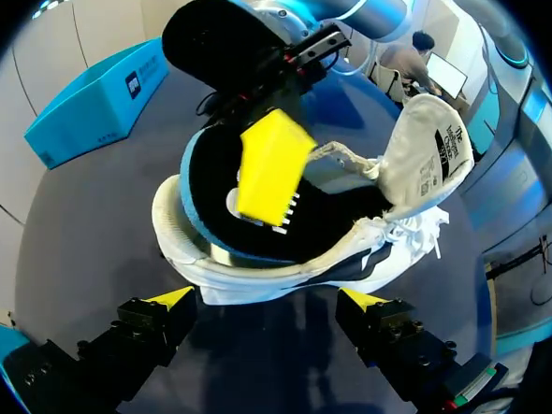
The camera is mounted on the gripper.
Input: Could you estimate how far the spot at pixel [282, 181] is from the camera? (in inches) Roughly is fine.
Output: 3
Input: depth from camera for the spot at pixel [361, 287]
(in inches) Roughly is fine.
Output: 7
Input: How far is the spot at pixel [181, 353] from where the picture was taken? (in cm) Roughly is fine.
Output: 14
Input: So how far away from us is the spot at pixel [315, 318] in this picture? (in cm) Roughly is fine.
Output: 17
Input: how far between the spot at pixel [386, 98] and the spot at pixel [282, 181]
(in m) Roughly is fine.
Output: 0.58
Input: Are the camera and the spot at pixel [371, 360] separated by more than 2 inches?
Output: Yes.
